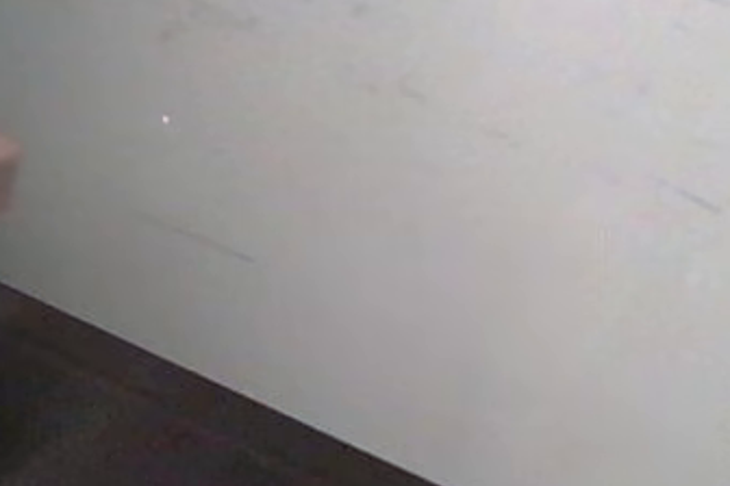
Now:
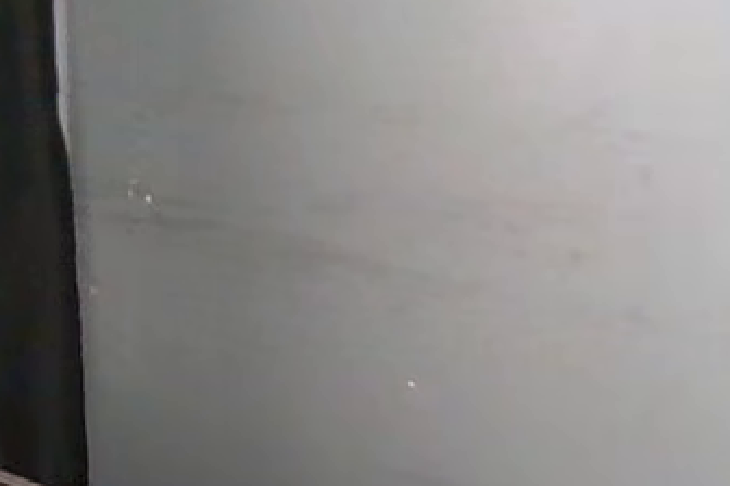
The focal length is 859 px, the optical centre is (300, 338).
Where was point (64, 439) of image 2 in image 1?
out of view
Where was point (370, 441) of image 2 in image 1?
[108, 176]
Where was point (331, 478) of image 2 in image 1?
[59, 210]
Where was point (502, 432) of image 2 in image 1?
[250, 186]
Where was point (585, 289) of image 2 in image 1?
[362, 48]
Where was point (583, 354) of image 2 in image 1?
[346, 117]
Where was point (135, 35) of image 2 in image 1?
out of view
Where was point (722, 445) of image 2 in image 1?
[454, 229]
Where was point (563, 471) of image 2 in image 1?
[302, 235]
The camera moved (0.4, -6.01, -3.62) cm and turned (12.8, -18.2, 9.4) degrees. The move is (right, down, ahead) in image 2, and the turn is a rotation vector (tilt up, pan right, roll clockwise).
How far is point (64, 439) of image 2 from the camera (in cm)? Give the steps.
Same point in image 1: out of view, so can't triangulate
Depth by eye ≈ 102.3 cm
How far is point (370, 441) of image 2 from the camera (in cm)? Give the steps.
Same point in image 1: (108, 176)
Lens distortion: small
Without the rotation = (108, 176) rotated by (-12.8, 18.2, -9.4) degrees = (378, 382)
Shift in y = 382 - 441 = -59 px
Pixels from centre = 382 - 338 = 44 px
Depth = (focal length * move down - pixels from centre * move ahead) / shift = (859 * (-6.01) - 44 * (-3.62)) / (-59) = (-5162.59 - (-159.28)) / (-59) = -5003.31 / (-59) = 84.8 cm
